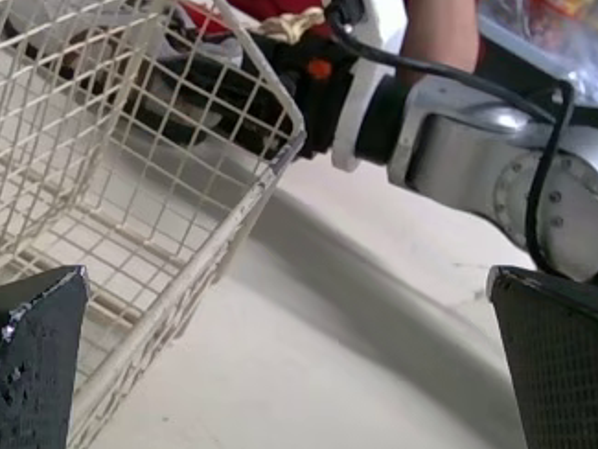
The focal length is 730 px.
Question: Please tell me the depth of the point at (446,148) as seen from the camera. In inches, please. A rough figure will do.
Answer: 14 inches

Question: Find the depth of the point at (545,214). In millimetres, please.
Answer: 347 millimetres

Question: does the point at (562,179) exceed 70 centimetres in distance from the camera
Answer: no

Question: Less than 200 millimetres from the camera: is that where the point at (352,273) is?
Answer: no

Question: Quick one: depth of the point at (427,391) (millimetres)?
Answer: 356 millimetres

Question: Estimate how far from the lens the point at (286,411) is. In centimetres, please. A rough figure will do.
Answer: 30 centimetres

